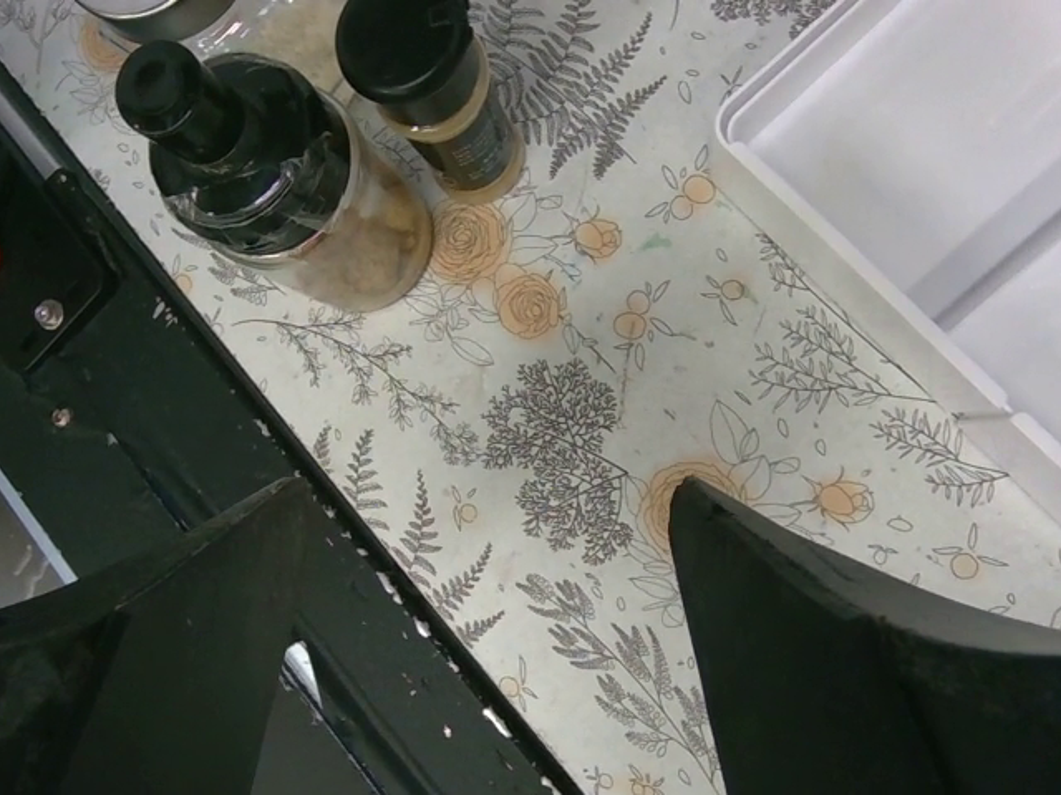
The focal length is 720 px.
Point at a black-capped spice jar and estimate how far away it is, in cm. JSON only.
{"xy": [413, 58], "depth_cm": 20.5}
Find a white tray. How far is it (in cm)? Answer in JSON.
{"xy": [945, 128], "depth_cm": 26.5}
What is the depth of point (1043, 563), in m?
0.254
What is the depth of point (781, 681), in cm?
9.2
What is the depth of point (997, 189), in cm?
26.0
